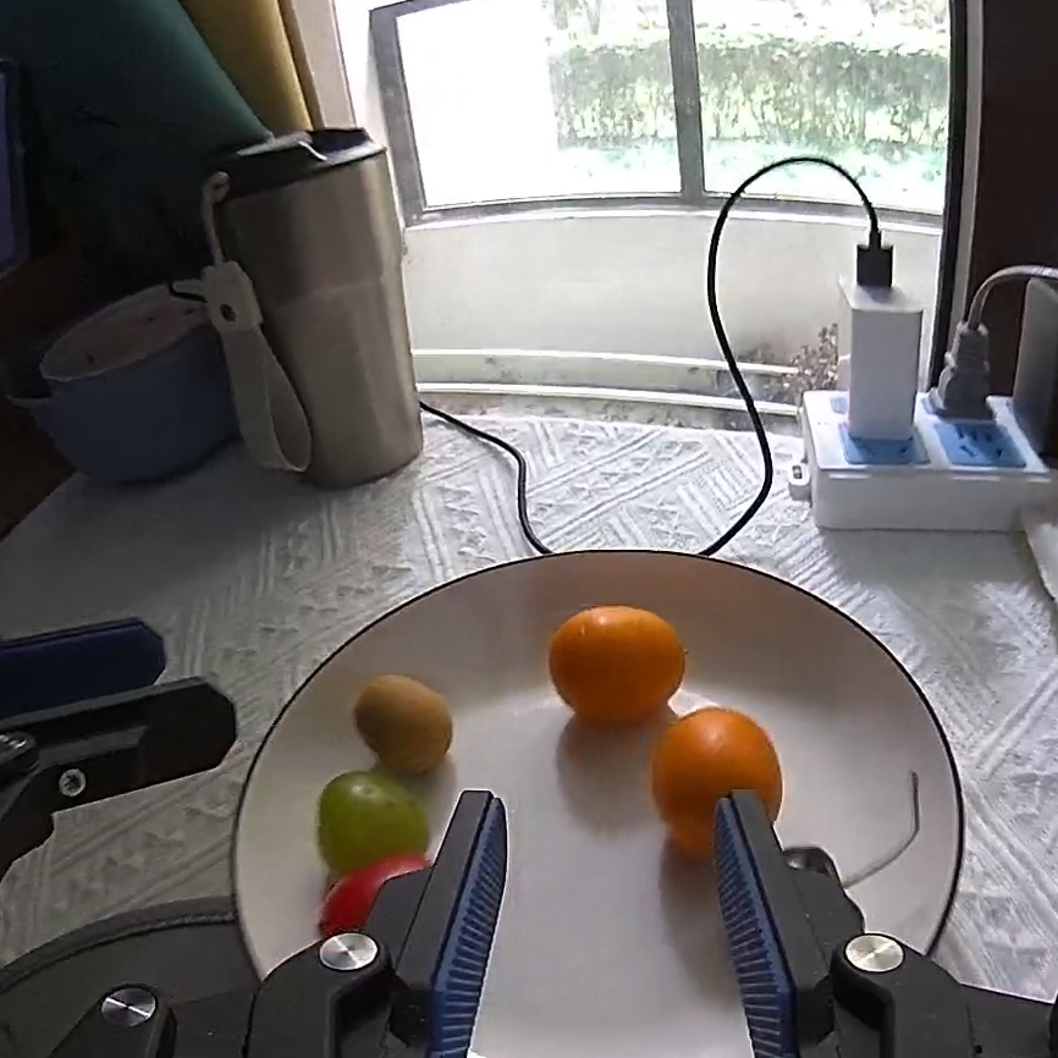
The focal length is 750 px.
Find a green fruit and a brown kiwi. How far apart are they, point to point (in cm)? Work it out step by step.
Green fruit: pixel (372, 820), depth: about 16.9 cm
Brown kiwi: pixel (402, 722), depth: about 19.6 cm
Gap across the image: about 2.0 cm
Depth gap = 19.6 - 16.9 = 2.7 cm
Total distance = sqrt(gap across the image^2 + depth gap^2) = sqrt(2.0^2 + 2.7^2) = 3.4 cm
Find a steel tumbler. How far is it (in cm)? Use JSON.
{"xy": [326, 304], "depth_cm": 28.4}
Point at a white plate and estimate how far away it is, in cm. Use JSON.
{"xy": [620, 1013], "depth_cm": 15.3}
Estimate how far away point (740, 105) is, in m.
1.478
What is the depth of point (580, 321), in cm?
178.5
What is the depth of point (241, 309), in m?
0.266
